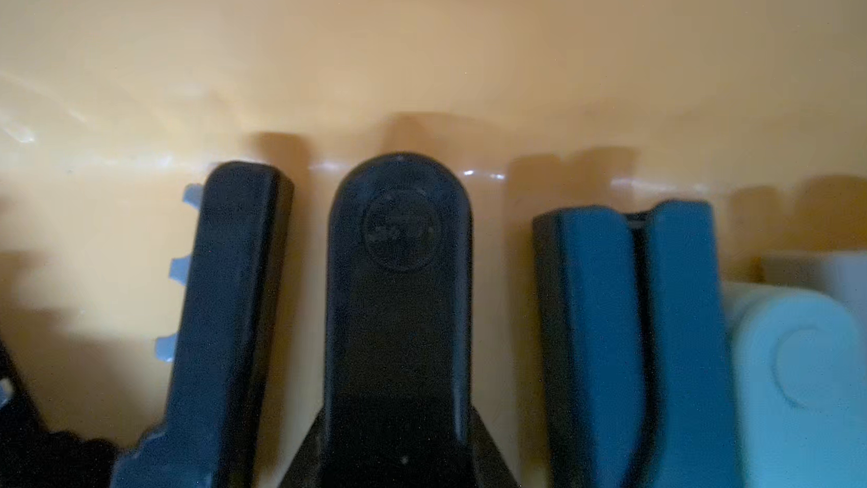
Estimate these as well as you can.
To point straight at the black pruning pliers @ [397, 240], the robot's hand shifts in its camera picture up.
